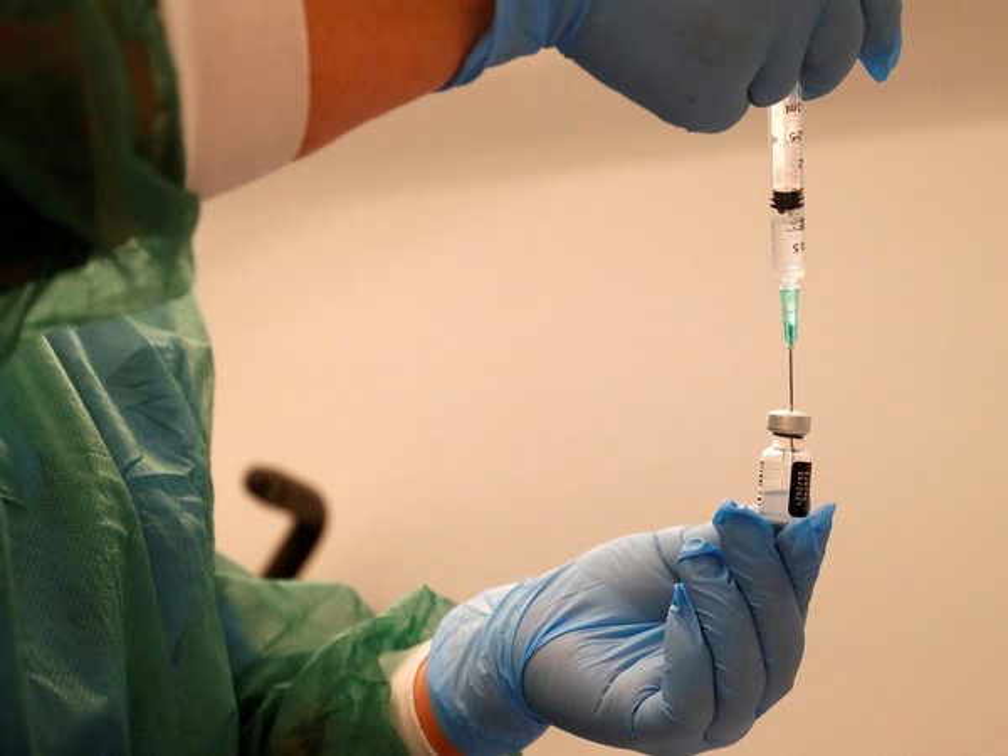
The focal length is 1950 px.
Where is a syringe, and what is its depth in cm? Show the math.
Pixel: (787, 207)
Opposite edges: (790, 348), (797, 86)
Size in the image = sqrt((797 - 790)^2 + (348 - 86)^2) = 262 px
Real size ≈ 8.0 cm
Distance from the camera = focal length * real size / size in the image = 1950 * 8.0 / 262 = 59.5 cm
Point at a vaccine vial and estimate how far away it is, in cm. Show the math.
Pixel: (785, 467)
Opposite edges: (782, 523), (790, 410)
Size in the image = sqrt((790 - 782)^2 + (523 - 410)^2) = 113 px
Real size ≈ 3.3 cm
Distance from the camera = focal length * real size / size in the image = 1950 * 3.3 / 113 = 56.9 cm
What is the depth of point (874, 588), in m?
0.730
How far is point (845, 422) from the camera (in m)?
0.767
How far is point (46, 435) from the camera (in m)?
0.566
